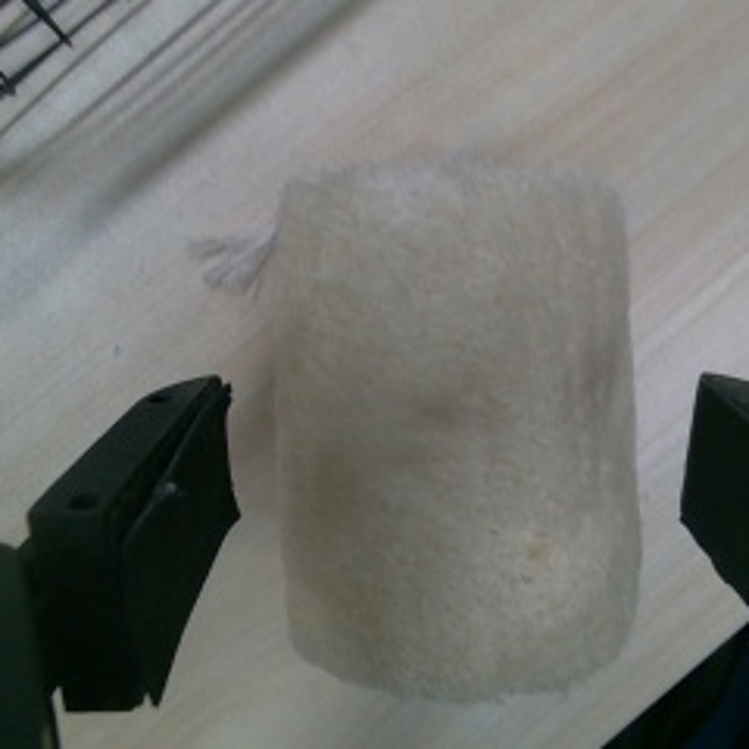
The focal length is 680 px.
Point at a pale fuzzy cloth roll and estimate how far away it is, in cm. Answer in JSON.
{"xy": [450, 422], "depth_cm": 9.5}
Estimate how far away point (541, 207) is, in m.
0.094
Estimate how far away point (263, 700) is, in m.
0.165
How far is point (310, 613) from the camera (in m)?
0.107
